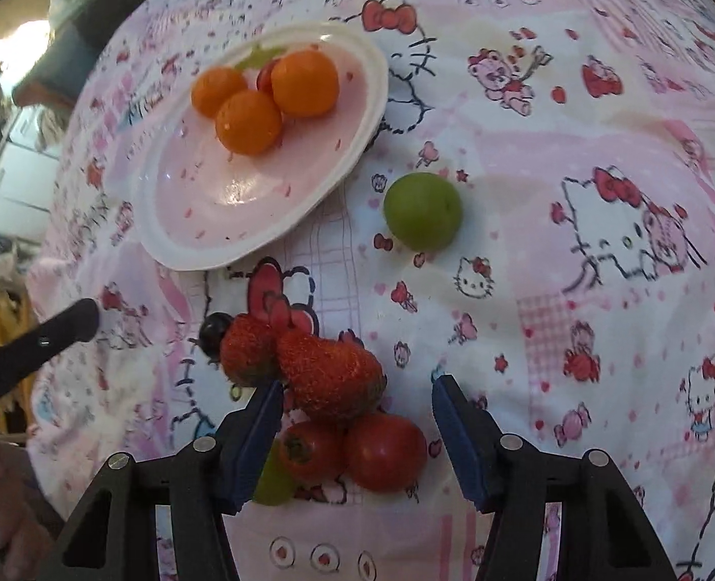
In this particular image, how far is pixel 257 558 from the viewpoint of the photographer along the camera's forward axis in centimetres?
11.3

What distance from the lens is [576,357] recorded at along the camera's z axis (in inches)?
3.64

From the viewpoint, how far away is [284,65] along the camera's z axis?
0.470 feet

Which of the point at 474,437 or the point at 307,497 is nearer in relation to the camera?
the point at 474,437

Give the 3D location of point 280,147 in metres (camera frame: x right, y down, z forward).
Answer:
(-0.048, -0.090, 0.178)

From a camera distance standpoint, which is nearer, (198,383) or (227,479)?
(227,479)

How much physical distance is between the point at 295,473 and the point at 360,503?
3.2 cm

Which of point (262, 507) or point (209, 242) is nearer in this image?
point (262, 507)

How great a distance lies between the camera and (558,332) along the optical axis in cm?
9.8

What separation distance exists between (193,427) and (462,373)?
140mm

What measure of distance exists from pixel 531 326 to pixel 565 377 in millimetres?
24

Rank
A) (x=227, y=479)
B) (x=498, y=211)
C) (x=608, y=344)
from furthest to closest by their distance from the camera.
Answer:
(x=498, y=211) → (x=608, y=344) → (x=227, y=479)

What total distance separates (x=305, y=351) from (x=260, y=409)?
3.3 centimetres

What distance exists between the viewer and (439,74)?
0.142 meters

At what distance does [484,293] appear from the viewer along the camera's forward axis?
0.116 metres

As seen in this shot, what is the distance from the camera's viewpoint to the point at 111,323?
0.630ft

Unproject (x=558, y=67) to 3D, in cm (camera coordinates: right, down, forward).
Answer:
(10.9, -12.3, 11.2)

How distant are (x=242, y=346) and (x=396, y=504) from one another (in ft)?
0.307

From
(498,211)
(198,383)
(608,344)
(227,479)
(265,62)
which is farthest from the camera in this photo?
(265,62)

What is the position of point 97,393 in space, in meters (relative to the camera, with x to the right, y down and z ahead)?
(-0.233, 0.089, 0.197)

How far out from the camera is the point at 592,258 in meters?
0.095

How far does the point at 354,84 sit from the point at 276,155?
66mm

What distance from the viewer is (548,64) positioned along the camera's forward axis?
0.114m
